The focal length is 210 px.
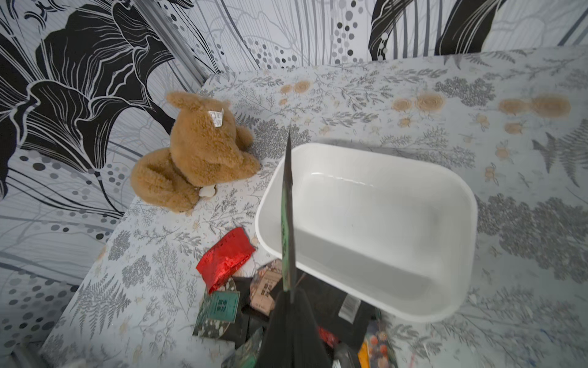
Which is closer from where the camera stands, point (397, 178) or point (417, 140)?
point (397, 178)

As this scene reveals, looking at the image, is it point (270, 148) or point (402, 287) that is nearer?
point (402, 287)

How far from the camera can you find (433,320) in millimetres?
186

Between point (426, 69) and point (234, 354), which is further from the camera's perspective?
point (426, 69)

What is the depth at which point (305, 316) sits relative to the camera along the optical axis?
75mm

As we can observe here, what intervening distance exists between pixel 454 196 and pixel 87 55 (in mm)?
717

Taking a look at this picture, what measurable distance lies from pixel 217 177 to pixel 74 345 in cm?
38.6

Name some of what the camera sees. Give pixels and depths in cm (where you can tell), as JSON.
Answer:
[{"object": "storage box", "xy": [366, 223], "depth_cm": 29.8}, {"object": "tea bag", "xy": [288, 207]}]

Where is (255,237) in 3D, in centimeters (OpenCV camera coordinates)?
(-6.1, 8.5, 35.1)

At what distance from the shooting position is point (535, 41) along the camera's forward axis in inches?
13.28

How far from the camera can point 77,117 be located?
0.45 m

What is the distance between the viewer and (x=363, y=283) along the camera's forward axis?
0.870 ft

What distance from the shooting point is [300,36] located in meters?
0.47

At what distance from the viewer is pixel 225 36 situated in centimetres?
53.3

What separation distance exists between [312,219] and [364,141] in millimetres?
158

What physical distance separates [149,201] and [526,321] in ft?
1.80

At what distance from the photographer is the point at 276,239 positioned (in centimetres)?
30.8

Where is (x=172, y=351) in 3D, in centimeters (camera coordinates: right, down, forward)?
(-18.1, 23.9, 31.5)
